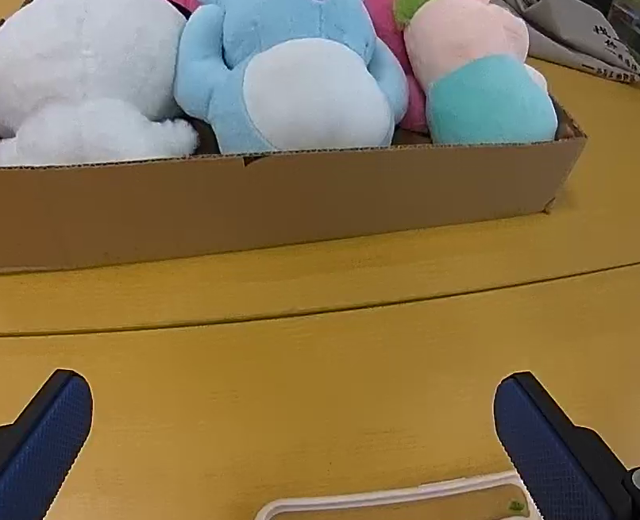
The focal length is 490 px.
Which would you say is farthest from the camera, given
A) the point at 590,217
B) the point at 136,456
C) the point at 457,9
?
the point at 590,217

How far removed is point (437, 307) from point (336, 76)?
161mm

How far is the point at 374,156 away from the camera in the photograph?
0.273 metres

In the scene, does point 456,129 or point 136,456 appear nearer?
point 136,456

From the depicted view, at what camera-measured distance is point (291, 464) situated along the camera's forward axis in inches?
9.18

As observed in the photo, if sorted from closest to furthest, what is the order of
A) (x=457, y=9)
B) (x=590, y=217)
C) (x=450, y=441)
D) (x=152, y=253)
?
(x=450, y=441) → (x=152, y=253) → (x=457, y=9) → (x=590, y=217)

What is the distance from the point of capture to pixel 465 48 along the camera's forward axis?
12.98 inches

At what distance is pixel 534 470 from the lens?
90 mm

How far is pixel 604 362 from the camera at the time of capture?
30.2cm

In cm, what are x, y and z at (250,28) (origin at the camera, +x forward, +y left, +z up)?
(28.9, 4.4, 14.9)

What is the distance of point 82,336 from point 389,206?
0.685 ft

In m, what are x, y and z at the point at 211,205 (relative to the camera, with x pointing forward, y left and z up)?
(0.269, 0.061, 0.031)

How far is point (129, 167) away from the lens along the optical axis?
228mm

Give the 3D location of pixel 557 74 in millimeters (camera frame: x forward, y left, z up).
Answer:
(621, -353, 267)

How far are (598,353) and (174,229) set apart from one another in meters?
0.300

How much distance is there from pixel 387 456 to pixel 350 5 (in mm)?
289

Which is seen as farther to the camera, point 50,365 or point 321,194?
point 321,194

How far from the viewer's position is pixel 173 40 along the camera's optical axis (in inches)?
11.58

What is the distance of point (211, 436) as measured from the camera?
236mm

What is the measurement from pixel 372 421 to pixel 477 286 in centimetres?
13.0

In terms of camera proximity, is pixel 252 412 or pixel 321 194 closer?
pixel 252 412

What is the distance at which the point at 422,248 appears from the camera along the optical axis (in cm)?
34.4

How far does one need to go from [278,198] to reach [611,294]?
27.6 cm
